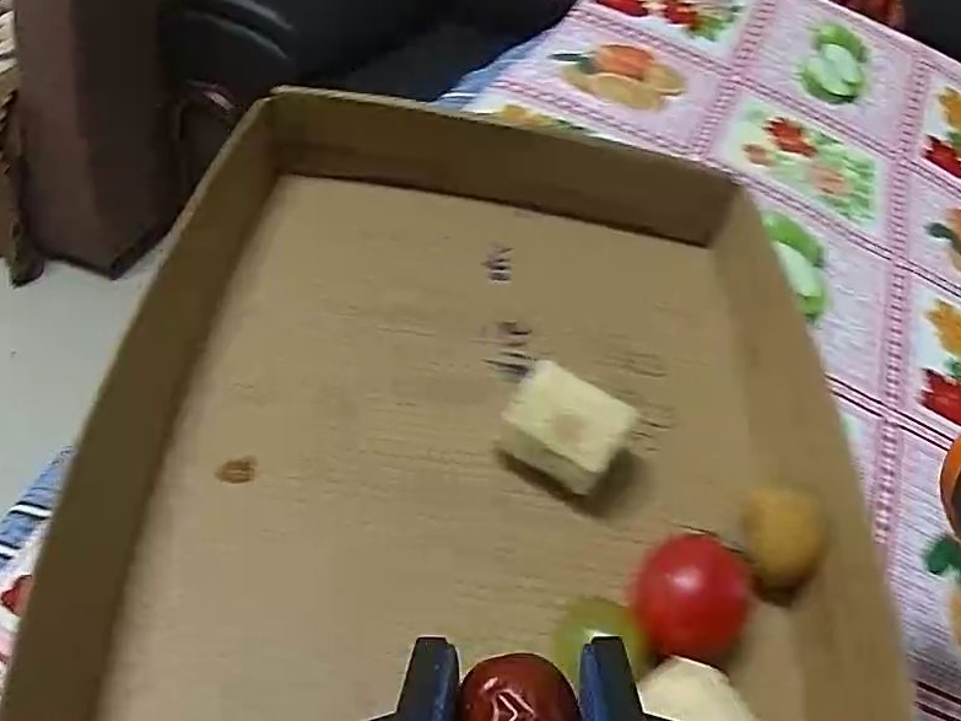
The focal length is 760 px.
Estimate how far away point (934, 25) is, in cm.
108.0
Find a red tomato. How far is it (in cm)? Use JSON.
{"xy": [690, 595], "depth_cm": 18.3}
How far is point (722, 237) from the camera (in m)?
0.311
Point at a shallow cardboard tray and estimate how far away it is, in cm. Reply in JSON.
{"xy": [162, 447], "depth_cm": 20.6}
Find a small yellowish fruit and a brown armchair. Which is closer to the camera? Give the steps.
Small yellowish fruit: pixel (784, 533), depth ≈ 20.9 cm
Brown armchair: pixel (101, 30), depth ≈ 93.2 cm
Depths: 20.9 < 93.2
Closer: small yellowish fruit
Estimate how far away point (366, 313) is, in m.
0.253
